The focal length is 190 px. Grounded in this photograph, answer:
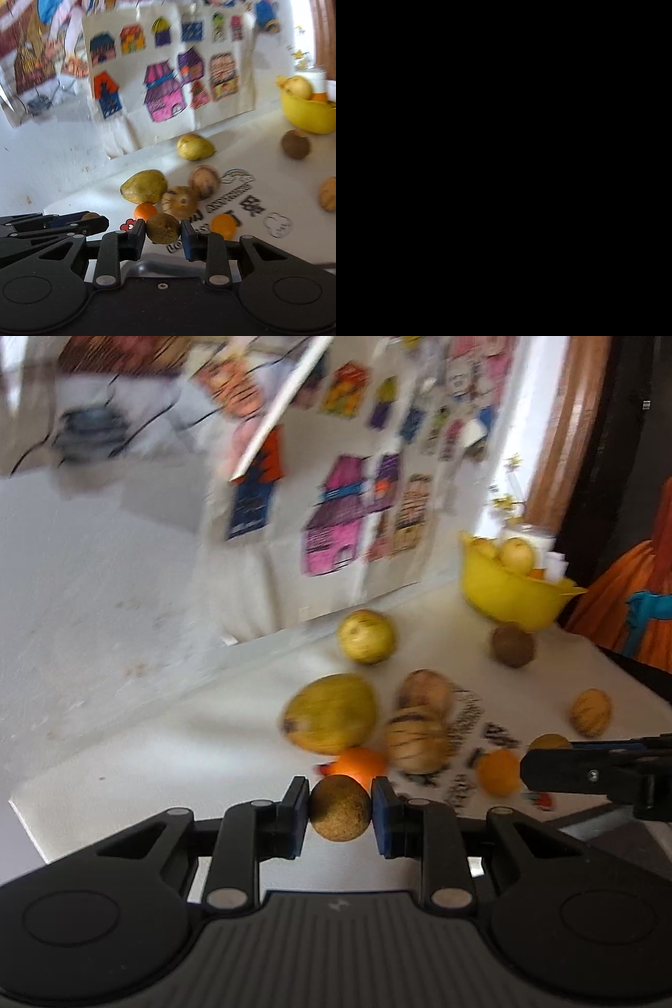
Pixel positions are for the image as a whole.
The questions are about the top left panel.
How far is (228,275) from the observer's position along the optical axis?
0.058 m

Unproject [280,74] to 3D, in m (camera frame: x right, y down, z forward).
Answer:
(0.317, -0.266, 0.429)

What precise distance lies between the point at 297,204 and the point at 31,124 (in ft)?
1.487

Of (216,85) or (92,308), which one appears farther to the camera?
(216,85)

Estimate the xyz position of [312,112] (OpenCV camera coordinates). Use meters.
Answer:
(0.313, -0.125, 0.320)

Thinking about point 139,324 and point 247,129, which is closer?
point 139,324

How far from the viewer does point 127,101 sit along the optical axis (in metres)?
0.319

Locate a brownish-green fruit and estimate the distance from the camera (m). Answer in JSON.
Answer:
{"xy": [162, 228], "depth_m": 0.129}

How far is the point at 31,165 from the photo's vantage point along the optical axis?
0.972 feet

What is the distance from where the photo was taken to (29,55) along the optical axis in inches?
7.89

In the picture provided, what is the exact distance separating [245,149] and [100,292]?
1.257ft

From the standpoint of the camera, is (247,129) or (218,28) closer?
(218,28)

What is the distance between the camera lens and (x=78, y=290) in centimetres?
4.5

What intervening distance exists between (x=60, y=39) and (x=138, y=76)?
15.0 cm

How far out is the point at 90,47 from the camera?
23.2 cm

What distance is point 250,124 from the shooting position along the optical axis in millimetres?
446

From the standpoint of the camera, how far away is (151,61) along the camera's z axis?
0.963 ft

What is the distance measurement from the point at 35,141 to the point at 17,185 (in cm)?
10.7
